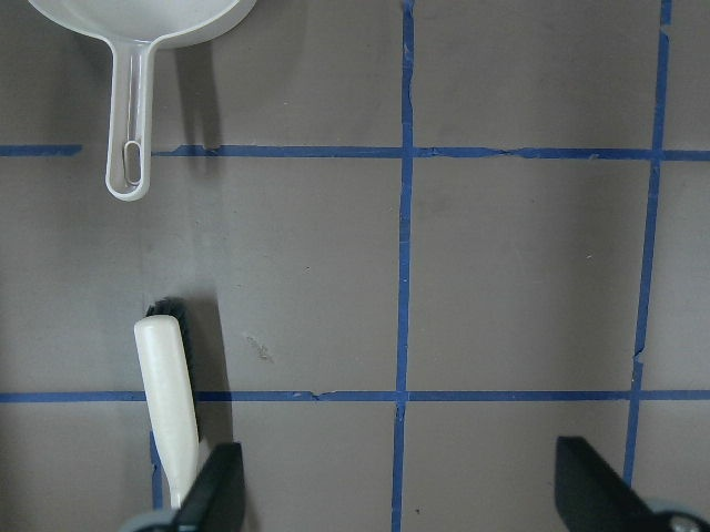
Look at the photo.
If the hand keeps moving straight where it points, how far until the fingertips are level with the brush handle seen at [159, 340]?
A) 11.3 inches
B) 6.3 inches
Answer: A
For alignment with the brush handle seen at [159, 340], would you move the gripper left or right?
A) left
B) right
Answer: A
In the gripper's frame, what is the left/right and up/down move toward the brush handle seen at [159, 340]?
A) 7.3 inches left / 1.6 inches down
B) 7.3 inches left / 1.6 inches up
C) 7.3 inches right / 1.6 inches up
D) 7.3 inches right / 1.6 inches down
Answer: A
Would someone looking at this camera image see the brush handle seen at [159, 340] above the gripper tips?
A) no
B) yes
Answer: B
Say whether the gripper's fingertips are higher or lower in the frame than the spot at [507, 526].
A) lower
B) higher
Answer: B
